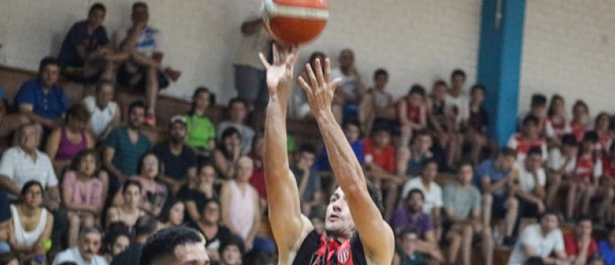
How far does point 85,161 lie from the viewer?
32.4 feet

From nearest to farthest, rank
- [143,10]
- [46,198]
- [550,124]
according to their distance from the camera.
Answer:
[46,198] < [143,10] < [550,124]

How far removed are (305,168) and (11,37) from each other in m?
3.10

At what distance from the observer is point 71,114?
1037cm

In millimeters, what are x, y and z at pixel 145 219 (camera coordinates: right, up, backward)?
(-1266, -679, -9478)

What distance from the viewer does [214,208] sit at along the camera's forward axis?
10.1m

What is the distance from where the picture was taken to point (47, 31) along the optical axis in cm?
1181

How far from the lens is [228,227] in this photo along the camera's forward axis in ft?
34.2

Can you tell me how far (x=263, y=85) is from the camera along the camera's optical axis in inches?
488

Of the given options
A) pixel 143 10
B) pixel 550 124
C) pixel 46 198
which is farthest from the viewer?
pixel 550 124

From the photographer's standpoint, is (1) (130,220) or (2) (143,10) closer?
(1) (130,220)

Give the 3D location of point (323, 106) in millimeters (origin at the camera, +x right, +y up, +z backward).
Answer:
(65, 109, -5060)

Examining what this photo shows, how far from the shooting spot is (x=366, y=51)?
13843mm

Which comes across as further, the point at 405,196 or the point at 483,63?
the point at 483,63

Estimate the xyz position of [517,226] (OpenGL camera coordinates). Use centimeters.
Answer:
(222, -99, -1284)

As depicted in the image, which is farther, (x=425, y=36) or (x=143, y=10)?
(x=425, y=36)

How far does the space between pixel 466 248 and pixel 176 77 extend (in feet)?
11.1

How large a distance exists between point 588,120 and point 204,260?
467 inches

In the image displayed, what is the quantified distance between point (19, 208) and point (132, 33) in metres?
2.78

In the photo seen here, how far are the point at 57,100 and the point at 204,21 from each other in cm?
257

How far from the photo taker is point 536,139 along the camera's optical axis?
1377 centimetres

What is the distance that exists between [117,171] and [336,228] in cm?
532

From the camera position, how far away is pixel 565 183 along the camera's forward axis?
1367cm
